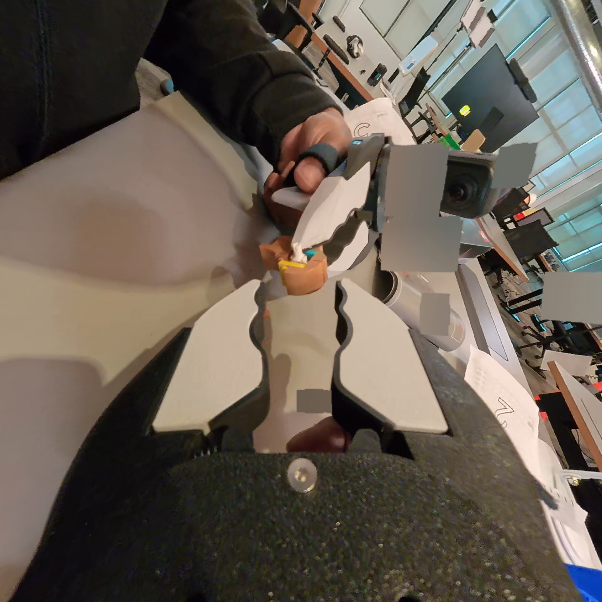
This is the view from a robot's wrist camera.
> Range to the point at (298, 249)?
15cm
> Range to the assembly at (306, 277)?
14cm
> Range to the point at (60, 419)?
11cm
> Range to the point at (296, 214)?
23cm
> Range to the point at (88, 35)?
14cm
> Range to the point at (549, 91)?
478cm
